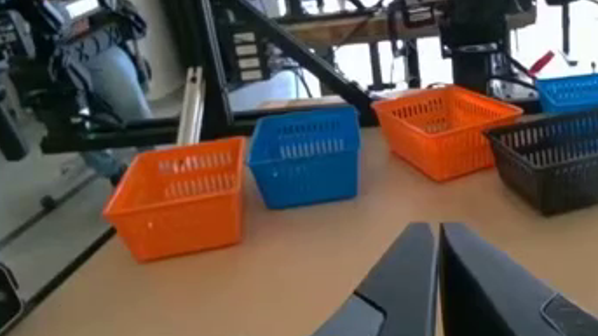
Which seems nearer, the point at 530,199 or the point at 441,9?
the point at 530,199

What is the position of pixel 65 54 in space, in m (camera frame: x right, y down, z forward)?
(-0.294, -0.145, 0.786)

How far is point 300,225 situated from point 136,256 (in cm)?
14.3

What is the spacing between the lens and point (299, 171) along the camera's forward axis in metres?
0.551

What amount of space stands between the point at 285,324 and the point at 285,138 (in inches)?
12.08

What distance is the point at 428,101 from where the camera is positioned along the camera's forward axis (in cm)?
67.7

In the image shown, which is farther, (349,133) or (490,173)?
(349,133)

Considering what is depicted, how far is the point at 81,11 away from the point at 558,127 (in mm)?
656

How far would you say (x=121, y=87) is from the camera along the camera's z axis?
2.951 feet

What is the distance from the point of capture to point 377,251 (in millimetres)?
466

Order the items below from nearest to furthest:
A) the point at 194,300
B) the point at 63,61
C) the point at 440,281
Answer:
1. the point at 440,281
2. the point at 194,300
3. the point at 63,61

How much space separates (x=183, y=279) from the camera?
0.486 m

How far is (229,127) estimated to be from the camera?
2.652 ft

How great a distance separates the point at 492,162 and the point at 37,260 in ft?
1.470

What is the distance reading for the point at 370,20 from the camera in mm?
1642

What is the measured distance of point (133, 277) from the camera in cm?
50.5

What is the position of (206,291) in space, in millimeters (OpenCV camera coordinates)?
(-69, 96, 462)

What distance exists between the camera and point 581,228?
1.428ft

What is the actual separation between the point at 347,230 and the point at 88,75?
0.497 m

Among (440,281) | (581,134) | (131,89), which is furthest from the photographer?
(131,89)

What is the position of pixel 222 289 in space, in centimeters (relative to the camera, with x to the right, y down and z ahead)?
(-5.7, 9.4, 46.0)

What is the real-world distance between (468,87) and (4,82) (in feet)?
1.818

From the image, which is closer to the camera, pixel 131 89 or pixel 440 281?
pixel 440 281
